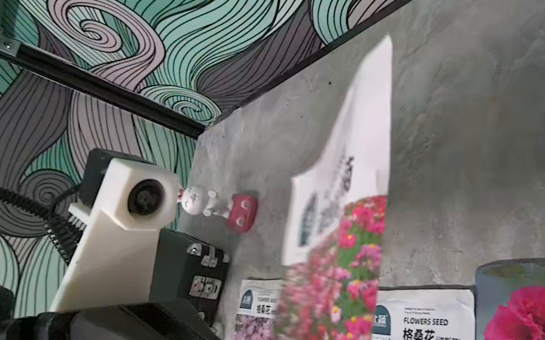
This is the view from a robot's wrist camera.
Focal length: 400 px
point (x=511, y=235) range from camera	26 cm.
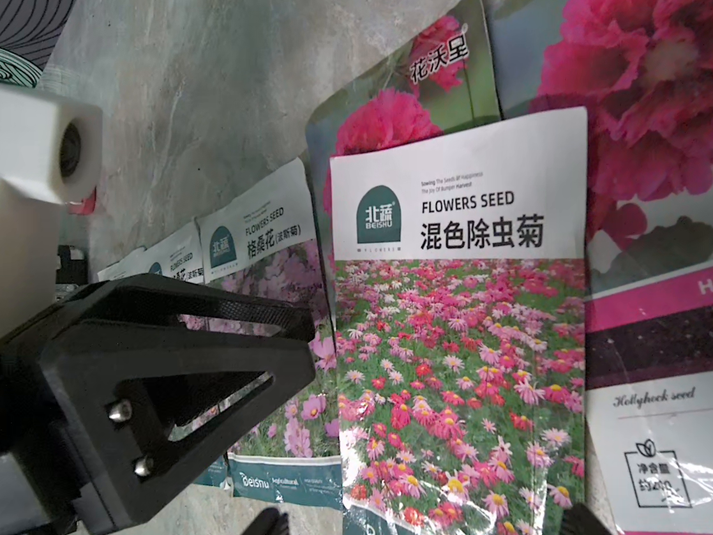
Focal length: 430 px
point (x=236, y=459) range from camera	28 cm.
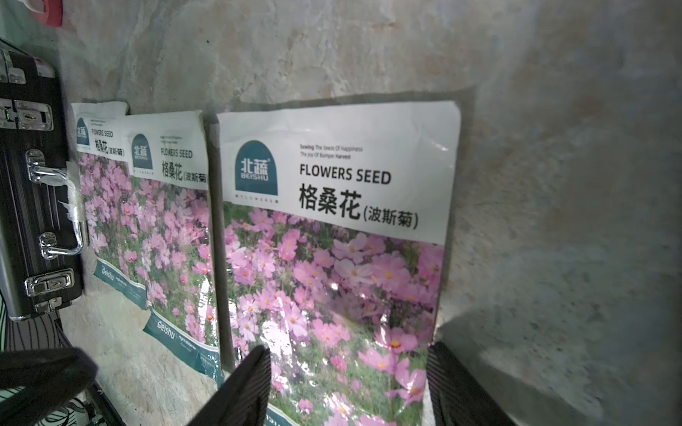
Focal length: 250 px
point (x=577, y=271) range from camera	7 cm.
